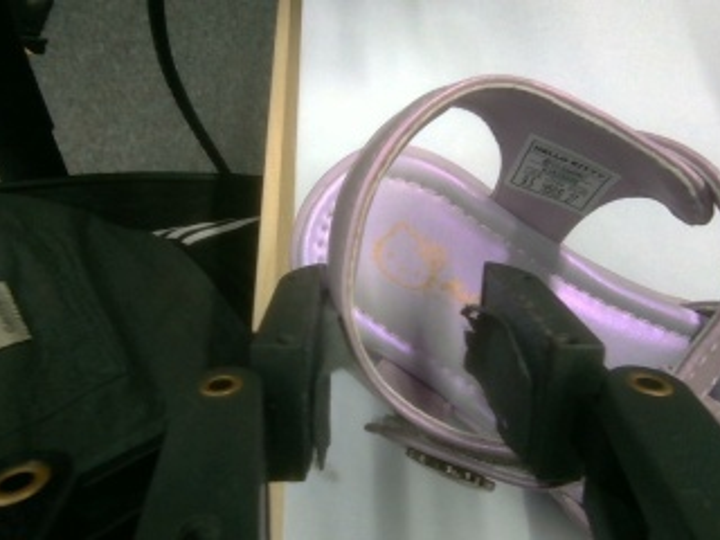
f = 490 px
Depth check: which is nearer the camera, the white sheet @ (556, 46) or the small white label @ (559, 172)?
The small white label.

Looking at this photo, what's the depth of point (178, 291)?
~28.9 cm.

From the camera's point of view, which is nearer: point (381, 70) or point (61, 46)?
Point (381, 70).

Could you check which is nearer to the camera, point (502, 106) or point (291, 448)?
Point (291, 448).

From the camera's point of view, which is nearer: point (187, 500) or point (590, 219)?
Point (187, 500).

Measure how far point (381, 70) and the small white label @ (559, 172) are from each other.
~11.1 cm.

